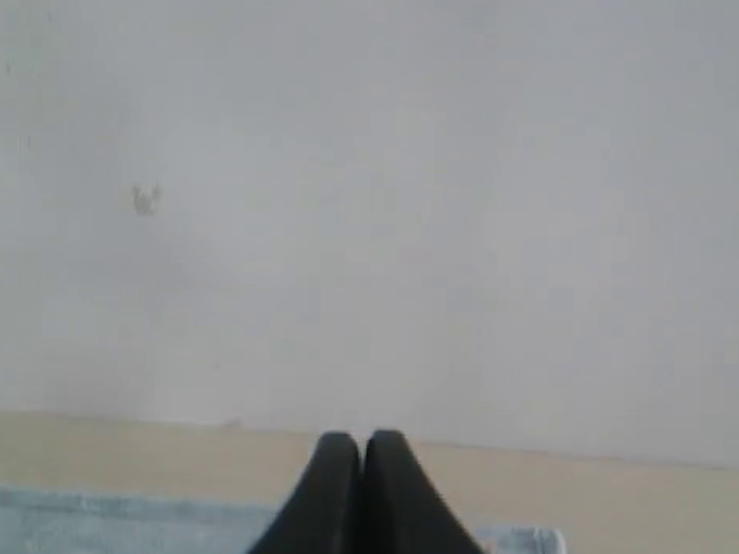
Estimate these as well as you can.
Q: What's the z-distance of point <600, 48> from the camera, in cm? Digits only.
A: 59.0
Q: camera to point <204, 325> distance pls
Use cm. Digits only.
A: 71.9
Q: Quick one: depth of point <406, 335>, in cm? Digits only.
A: 69.7
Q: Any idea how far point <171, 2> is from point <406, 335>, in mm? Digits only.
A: 339
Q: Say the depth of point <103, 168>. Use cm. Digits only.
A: 67.6
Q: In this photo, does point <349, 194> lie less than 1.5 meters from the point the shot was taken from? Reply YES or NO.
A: YES
